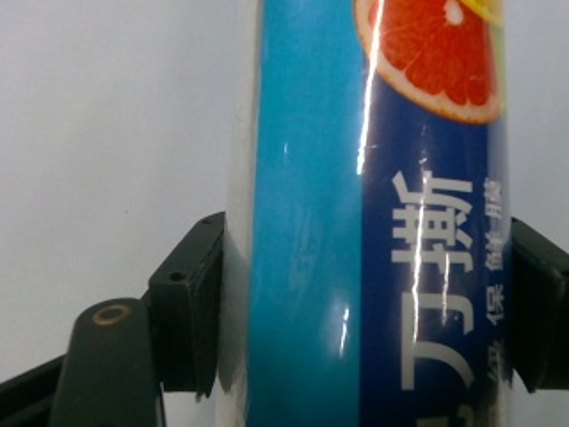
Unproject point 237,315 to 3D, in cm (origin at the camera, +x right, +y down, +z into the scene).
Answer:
(-0.8, 1.9, 7.2)

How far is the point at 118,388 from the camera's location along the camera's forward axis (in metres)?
0.05

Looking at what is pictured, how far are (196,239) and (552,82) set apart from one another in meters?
0.13

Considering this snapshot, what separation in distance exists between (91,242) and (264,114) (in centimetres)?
10.1

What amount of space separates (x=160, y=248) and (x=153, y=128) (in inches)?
1.69

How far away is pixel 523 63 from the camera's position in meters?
0.13

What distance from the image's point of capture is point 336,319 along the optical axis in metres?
0.06

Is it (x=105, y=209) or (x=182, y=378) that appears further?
(x=105, y=209)

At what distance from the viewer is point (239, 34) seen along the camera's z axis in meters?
0.14

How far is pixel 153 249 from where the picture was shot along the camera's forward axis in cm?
13.8

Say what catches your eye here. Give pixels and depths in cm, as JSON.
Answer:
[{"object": "blue cling-wrap roll", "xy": [365, 221], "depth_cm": 6.1}]

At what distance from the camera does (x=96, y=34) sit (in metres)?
0.15

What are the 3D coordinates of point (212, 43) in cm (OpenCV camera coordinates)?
(-2.6, -6.2, 14.3)

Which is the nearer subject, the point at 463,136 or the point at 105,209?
the point at 463,136

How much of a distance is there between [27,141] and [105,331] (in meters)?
0.12

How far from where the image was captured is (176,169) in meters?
0.14

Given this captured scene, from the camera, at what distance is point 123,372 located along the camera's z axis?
55 millimetres

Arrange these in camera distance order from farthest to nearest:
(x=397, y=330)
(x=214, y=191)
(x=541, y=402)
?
(x=214, y=191) → (x=541, y=402) → (x=397, y=330)
